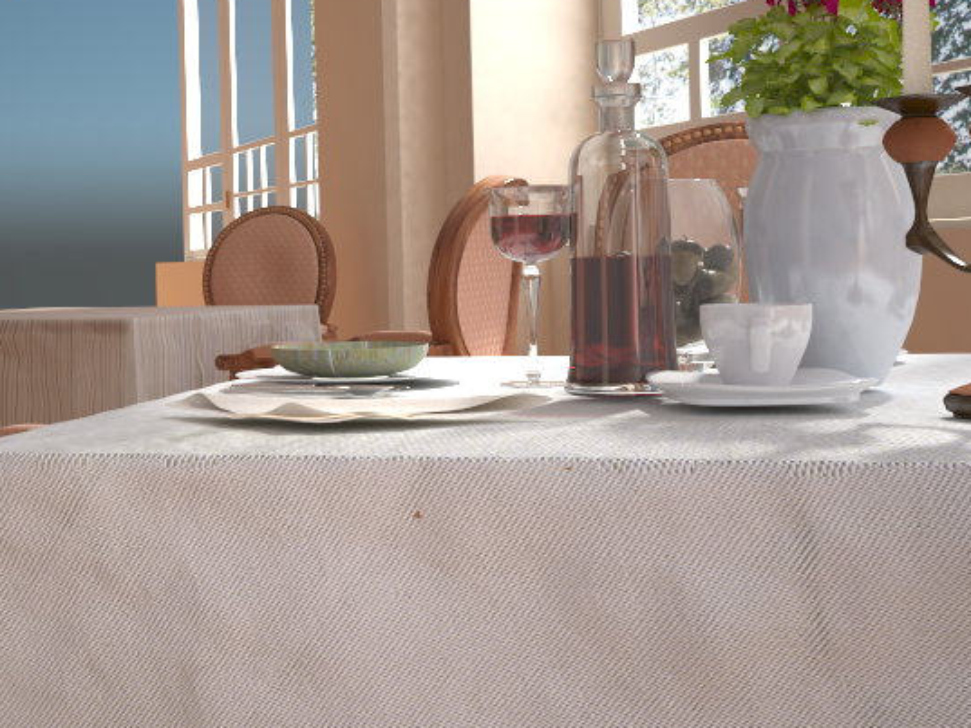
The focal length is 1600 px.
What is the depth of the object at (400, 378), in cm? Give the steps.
Endpoints: (227, 381), (460, 378)
Physical span ≈ 17.3 cm
Apparent span = √((460 − 227)² + (381 − 378)²) = 233 px
Distance = focal length × physical span ÷ apparent span = 1600 × 17.3 ÷ 233 = 118.8 cm
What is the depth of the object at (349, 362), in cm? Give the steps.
Endpoints: (271, 355), (425, 355)
Physical span ≈ 11.4 cm
Apparent span = 425 − 271 = 154 px
Distance = focal length × physical span ÷ apparent span = 1600 × 11.4 ÷ 154 = 118.4 cm
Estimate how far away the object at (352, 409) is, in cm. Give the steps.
Endpoints: (187, 402), (553, 402)
Physical span ≈ 20.3 cm
Apparent span = 553 − 187 = 366 px
Distance = focal length × physical span ÷ apparent span = 1600 × 20.3 ÷ 366 = 88.7 cm
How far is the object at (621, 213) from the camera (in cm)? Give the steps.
Endpoints: (623, 37), (621, 392)
Physical span ≈ 22.3 cm
Apparent span = √((623 − 621)² + (392 − 37)²) = 355 px
Distance = focal length × physical span ÷ apparent span = 1600 × 22.3 ÷ 355 = 100.5 cm
